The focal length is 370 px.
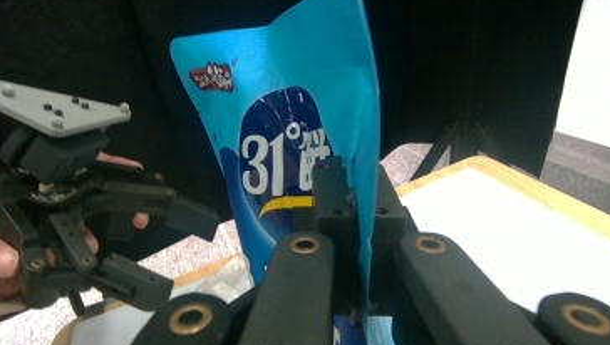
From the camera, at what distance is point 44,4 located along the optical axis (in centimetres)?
84.9

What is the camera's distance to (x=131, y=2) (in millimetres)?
904

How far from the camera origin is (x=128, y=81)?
3.235 ft

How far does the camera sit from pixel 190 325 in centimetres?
5.6

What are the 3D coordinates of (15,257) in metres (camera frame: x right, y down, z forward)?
(-0.154, 0.045, 0.198)

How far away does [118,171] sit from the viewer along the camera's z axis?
0.271 metres

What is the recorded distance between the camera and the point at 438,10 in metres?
1.208

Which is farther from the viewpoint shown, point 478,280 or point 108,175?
point 108,175

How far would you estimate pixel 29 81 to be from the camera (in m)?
0.900

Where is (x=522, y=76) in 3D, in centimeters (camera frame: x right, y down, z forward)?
(70.6, -31.4, 115.4)

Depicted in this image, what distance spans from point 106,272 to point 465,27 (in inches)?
51.00

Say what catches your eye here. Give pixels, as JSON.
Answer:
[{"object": "blue snack bag", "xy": [295, 141]}]

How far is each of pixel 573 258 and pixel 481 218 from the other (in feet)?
0.305

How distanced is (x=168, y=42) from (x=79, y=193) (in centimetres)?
85.1

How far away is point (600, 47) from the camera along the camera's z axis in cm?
134.6

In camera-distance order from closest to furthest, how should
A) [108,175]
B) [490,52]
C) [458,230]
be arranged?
[108,175] < [458,230] < [490,52]

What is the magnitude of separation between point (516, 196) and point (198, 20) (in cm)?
87.8

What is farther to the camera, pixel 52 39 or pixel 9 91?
pixel 52 39
